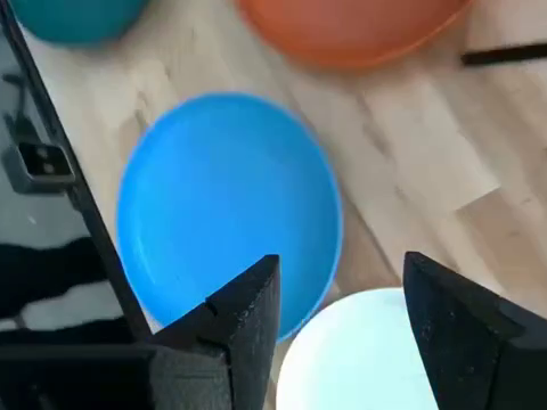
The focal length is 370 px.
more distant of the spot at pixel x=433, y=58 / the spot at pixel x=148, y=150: The spot at pixel x=148, y=150.
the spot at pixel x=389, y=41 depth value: 24 centimetres.
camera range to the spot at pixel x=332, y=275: 25 centimetres.
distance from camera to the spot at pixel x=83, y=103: 40 centimetres.
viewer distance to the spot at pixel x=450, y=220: 24 centimetres.
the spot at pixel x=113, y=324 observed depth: 38 centimetres.
